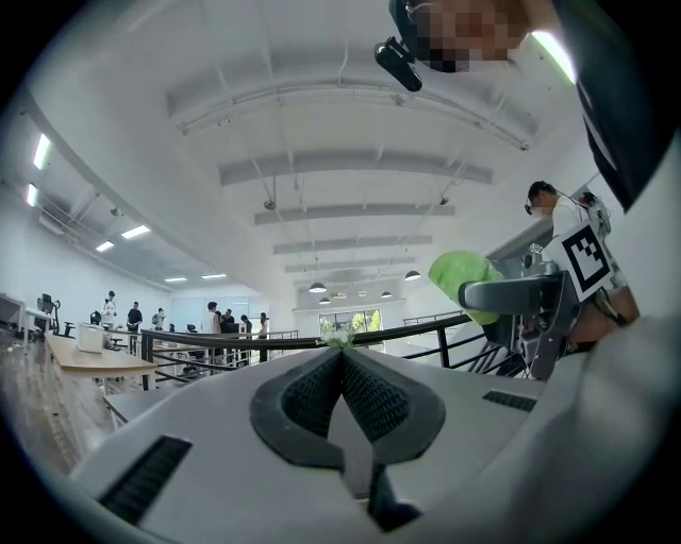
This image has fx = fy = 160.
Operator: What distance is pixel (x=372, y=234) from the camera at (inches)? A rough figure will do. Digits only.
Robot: 196
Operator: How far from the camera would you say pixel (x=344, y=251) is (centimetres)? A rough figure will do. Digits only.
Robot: 559
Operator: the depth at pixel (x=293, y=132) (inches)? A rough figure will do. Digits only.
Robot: 72
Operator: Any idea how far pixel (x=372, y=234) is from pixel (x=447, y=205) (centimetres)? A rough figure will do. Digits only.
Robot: 235
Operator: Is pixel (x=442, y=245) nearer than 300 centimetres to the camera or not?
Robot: no
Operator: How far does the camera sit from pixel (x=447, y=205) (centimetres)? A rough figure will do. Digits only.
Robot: 380
